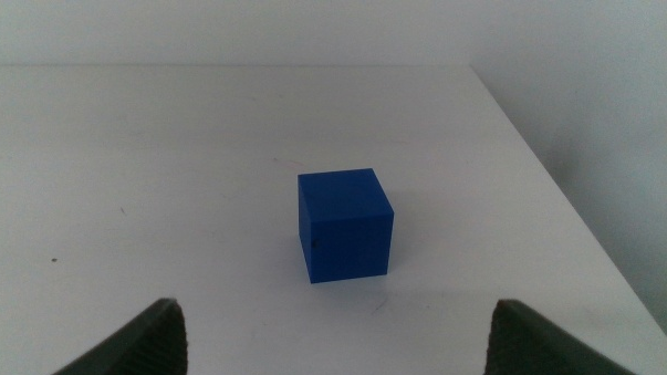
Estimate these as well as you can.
The sideways correction needed to align the end effector with the blue cube at [343, 225] is 12mm to the right.
The axial distance from the jaws to the blue cube at [343, 225] is 164mm.
